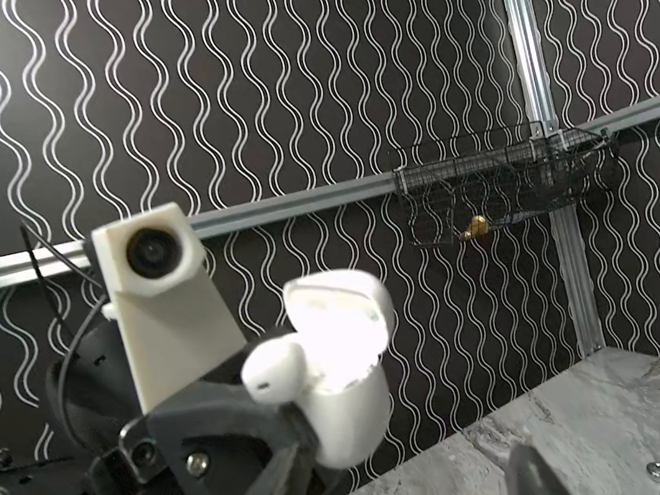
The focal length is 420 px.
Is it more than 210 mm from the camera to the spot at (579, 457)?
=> yes
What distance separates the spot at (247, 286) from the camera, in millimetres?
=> 624 mm
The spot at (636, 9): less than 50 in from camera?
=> yes
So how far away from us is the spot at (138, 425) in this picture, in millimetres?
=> 172 mm
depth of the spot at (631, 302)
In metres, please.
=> 0.704 m
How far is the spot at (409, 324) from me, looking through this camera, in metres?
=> 0.695 m
